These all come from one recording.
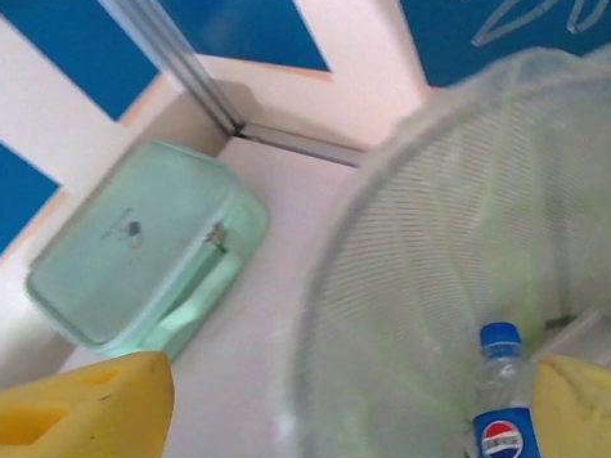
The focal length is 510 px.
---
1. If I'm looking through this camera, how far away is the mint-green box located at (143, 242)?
Along the camera's viewing axis, the mint-green box located at (143, 242) is 23.9 inches out.
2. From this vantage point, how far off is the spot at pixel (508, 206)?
Seen from the camera, the spot at pixel (508, 206) lies at a depth of 11.6 inches.
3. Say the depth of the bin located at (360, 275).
The range from the camera to the bin located at (360, 275) is 9.8 inches.
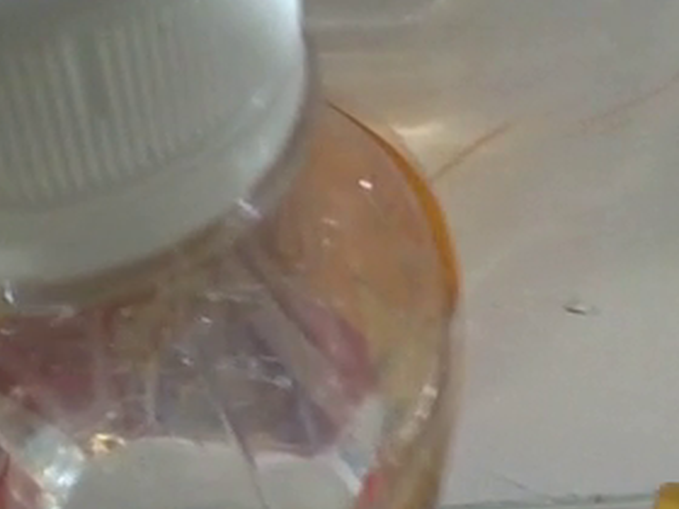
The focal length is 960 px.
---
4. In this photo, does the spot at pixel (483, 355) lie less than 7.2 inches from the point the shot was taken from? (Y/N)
Y
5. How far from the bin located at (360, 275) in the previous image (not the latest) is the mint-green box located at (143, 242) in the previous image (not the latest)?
The mint-green box located at (143, 242) in the previous image (not the latest) and the bin located at (360, 275) in the previous image (not the latest) sit about 16.5 inches from each other.
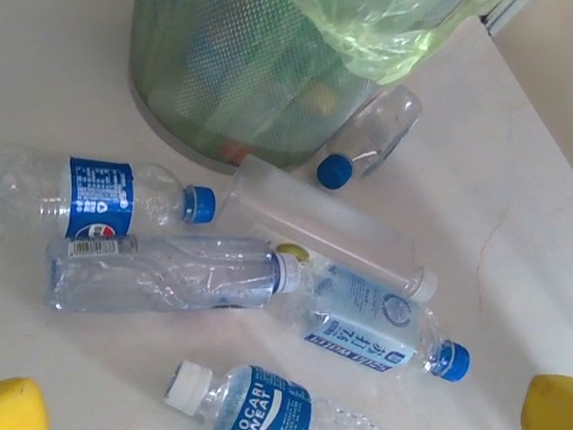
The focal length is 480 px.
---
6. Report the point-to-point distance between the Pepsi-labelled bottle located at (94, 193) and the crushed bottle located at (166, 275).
Taking depth into account, the Pepsi-labelled bottle located at (94, 193) and the crushed bottle located at (166, 275) are 2.9 inches apart.
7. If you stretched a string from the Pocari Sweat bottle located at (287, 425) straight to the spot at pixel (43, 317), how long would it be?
The straight-line distance between the Pocari Sweat bottle located at (287, 425) and the spot at pixel (43, 317) is 7.1 inches.
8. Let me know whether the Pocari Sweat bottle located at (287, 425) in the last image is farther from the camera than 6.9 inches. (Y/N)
Y
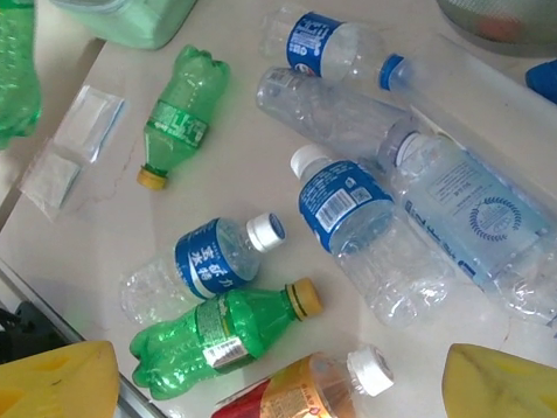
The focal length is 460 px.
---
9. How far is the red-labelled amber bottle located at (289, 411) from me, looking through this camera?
From the viewpoint of this photo, the red-labelled amber bottle located at (289, 411) is 11.9 inches away.
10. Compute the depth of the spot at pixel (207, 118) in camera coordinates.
Relative to the camera, the spot at pixel (207, 118) sits at a depth of 19.8 inches.
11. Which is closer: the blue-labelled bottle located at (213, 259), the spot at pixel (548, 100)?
Of the spot at pixel (548, 100) and the blue-labelled bottle located at (213, 259), the one nearer the lens is the spot at pixel (548, 100).
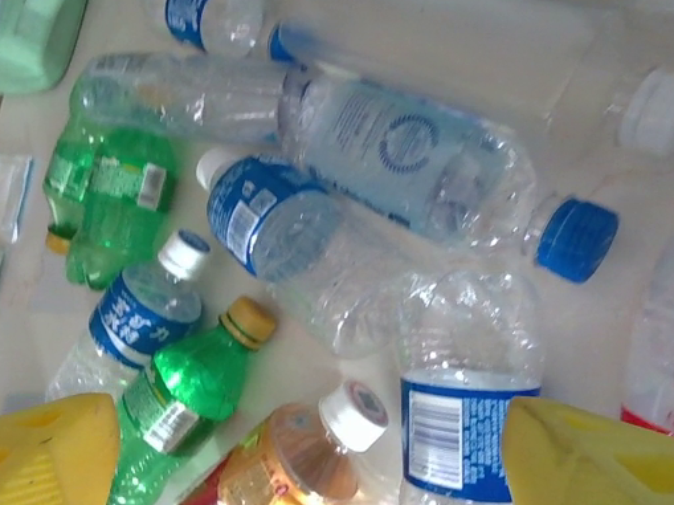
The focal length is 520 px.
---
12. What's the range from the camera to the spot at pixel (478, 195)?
Relative to the camera, the spot at pixel (478, 195) sits at a depth of 8.6 inches.
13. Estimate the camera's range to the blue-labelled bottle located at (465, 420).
The depth at the blue-labelled bottle located at (465, 420) is 8.0 inches.
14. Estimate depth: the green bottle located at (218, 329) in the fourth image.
The range from the camera to the green bottle located at (218, 329) in the fourth image is 13.8 inches.
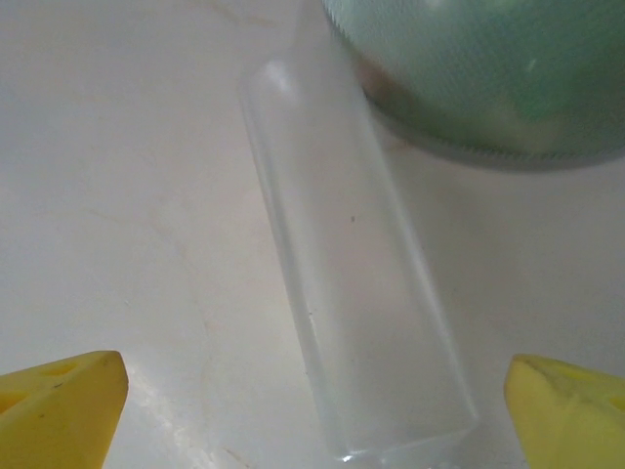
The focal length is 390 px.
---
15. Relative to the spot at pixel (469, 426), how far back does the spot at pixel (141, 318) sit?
The front-to-back separation from the spot at pixel (469, 426) back to the spot at pixel (141, 318) is 1.9 inches.
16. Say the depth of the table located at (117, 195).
The table located at (117, 195) is at a depth of 9.4 inches.
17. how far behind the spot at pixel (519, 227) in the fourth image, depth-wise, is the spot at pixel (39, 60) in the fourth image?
The camera's distance to the spot at pixel (39, 60) in the fourth image is greater than its distance to the spot at pixel (519, 227) in the fourth image by 16.8 inches.
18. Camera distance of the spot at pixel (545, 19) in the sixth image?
The spot at pixel (545, 19) in the sixth image sits 4.0 inches from the camera.
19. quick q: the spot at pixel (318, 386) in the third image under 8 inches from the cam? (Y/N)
N
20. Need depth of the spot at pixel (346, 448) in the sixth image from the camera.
The spot at pixel (346, 448) in the sixth image is at a depth of 6.9 inches.
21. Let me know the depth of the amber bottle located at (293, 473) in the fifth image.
In camera coordinates, the amber bottle located at (293, 473) in the fifth image has a depth of 9.6 inches.
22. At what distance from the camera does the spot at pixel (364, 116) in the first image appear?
The estimated depth of the spot at pixel (364, 116) in the first image from the camera is 23.7 inches.
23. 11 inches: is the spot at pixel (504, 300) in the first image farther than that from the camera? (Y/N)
Y
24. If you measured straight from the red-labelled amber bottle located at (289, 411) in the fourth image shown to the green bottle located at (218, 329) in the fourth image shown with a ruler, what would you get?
The direct distance between the red-labelled amber bottle located at (289, 411) in the fourth image shown and the green bottle located at (218, 329) in the fourth image shown works out to 3.2 inches.
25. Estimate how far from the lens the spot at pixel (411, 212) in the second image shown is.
The distance from the camera to the spot at pixel (411, 212) in the second image shown is 3.2 inches.
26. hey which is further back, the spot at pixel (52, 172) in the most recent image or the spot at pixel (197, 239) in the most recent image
Measured from the camera, the farther of the spot at pixel (52, 172) in the most recent image and the spot at pixel (197, 239) in the most recent image is the spot at pixel (52, 172) in the most recent image.
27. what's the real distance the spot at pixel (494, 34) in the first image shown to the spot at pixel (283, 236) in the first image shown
Straight-line distance, the spot at pixel (494, 34) in the first image shown to the spot at pixel (283, 236) in the first image shown: 13.8 inches.
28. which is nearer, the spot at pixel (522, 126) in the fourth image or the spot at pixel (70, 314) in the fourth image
Looking at the spot at pixel (522, 126) in the fourth image and the spot at pixel (70, 314) in the fourth image, the camera sits closer to the spot at pixel (522, 126) in the fourth image.
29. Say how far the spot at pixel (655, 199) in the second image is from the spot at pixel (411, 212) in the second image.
The distance of the spot at pixel (655, 199) in the second image from the spot at pixel (411, 212) in the second image is about 1.3 inches.
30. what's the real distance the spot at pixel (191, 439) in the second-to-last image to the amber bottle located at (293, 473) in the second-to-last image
The spot at pixel (191, 439) in the second-to-last image and the amber bottle located at (293, 473) in the second-to-last image sit about 3.4 inches from each other.
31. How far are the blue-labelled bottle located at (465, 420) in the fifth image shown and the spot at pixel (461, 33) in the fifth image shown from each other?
The straight-line distance between the blue-labelled bottle located at (465, 420) in the fifth image shown and the spot at pixel (461, 33) in the fifth image shown is 6.6 inches.
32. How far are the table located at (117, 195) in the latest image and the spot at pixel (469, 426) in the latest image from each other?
A straight line from the table located at (117, 195) in the latest image to the spot at pixel (469, 426) in the latest image would be 9.1 inches long.
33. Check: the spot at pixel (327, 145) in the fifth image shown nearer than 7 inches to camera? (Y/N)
N
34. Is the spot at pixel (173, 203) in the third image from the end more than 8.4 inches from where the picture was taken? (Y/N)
Y
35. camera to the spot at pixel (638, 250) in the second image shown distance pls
From the lens, the spot at pixel (638, 250) in the second image shown is about 4.2 inches away.
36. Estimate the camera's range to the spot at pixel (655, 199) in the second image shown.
The image puts the spot at pixel (655, 199) in the second image shown at a depth of 3.9 inches.
